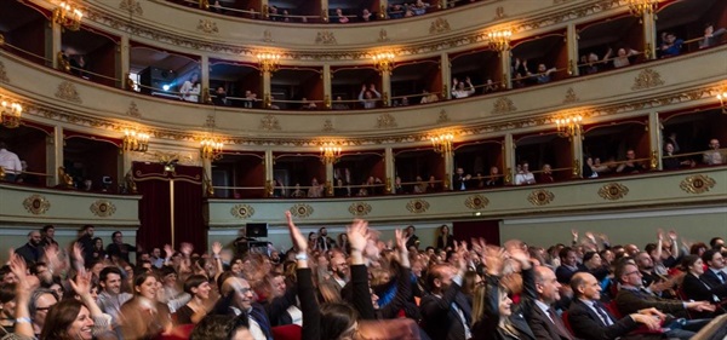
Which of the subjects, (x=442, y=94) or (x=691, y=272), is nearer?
(x=691, y=272)

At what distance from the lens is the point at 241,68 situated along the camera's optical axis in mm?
18406

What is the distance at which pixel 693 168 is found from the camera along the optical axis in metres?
12.6

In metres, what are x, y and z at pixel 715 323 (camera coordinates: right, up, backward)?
(1.75, -0.77, -3.10)

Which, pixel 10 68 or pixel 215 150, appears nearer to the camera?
pixel 10 68

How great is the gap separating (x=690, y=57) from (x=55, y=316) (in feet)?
44.9

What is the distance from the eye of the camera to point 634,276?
4.77 meters

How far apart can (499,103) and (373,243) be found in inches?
475

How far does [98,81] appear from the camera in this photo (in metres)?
14.8

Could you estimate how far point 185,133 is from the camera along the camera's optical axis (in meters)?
15.8

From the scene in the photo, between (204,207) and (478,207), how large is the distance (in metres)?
6.83

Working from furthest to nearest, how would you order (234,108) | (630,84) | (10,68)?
(234,108) → (630,84) → (10,68)

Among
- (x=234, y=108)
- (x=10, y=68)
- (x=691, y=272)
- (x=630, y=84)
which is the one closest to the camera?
(x=691, y=272)

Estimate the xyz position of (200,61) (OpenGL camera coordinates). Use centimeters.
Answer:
(-432, 289, -1652)

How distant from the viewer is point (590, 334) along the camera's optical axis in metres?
4.08

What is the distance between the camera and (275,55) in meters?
17.6

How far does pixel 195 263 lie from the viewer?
6.75m

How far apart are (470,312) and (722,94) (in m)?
11.4

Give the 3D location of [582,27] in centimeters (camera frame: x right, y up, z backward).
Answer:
(532, 348, -1516)

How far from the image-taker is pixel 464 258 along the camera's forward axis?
5625 millimetres

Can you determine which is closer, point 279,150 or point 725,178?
point 725,178

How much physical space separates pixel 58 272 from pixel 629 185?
11.4 meters

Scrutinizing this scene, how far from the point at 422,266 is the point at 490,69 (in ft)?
40.5
